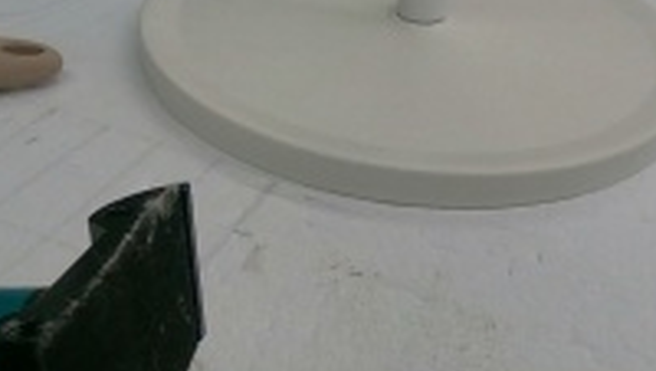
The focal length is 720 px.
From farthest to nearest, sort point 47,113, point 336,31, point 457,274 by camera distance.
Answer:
1. point 336,31
2. point 47,113
3. point 457,274

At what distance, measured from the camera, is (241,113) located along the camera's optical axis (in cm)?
21.3

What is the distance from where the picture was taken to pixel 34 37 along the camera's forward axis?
270 millimetres

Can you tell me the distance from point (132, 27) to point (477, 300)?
179 mm

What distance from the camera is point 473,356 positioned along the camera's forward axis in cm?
15.8

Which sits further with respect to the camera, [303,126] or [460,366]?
[303,126]

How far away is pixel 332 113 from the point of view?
0.215 m

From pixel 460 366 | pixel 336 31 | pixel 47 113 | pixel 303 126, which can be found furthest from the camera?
pixel 336 31

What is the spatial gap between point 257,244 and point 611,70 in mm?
146

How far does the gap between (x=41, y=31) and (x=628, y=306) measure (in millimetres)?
226

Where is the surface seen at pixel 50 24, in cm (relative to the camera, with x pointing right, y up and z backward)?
(-10.4, 6.1, -27.9)

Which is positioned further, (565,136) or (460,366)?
(565,136)

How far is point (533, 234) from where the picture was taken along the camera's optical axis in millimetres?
193

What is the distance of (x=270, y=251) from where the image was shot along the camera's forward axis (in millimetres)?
183

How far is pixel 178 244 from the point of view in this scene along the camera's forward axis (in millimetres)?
95

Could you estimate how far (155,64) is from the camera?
0.234 m

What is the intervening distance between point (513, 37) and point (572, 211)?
3.55 inches

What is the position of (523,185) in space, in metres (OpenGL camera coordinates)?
(0.055, 0.000, -0.198)

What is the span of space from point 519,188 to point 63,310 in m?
0.153

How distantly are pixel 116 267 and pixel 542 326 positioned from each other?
0.118 metres

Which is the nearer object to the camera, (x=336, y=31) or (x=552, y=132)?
(x=552, y=132)

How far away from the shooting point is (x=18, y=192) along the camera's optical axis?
199 millimetres

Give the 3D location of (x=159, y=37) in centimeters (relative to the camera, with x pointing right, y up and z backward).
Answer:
(-5.7, 5.0, -24.9)
